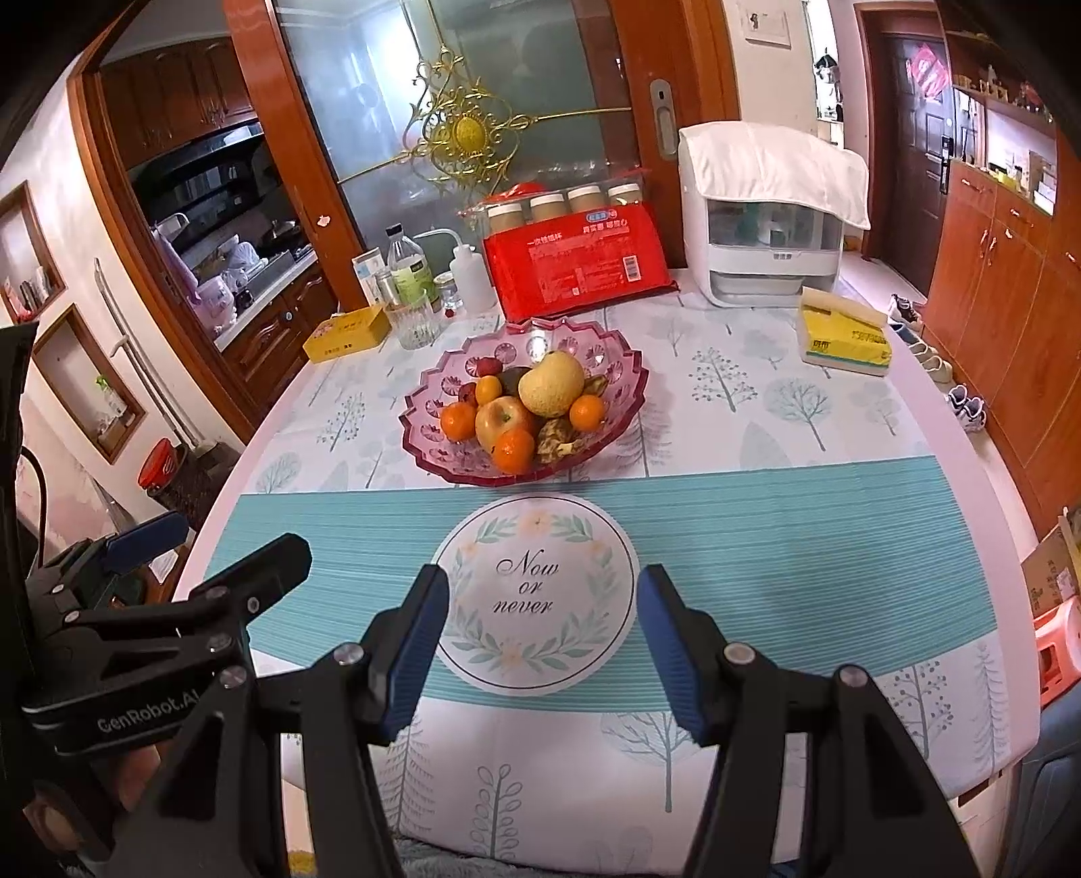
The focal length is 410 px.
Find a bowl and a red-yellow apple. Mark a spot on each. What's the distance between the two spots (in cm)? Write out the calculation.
Bowl: pixel (602, 352), depth ≈ 48.5 cm
Red-yellow apple: pixel (505, 412), depth ≈ 43.8 cm
Difference in the image plane ≈ 13.9 cm
Depth difference = 48.5 - 43.8 = 4.7 cm
Straight-line distance = sqrt(difference in the image plane^2 + depth difference^2) = sqrt(13.9^2 + 4.7^2) = 14.7 cm
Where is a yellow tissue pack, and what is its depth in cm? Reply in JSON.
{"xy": [838, 333], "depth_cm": 42.5}
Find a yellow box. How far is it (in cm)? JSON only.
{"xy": [358, 330], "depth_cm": 71.4}
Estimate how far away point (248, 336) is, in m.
1.277
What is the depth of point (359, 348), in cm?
73.9
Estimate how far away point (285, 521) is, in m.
0.483
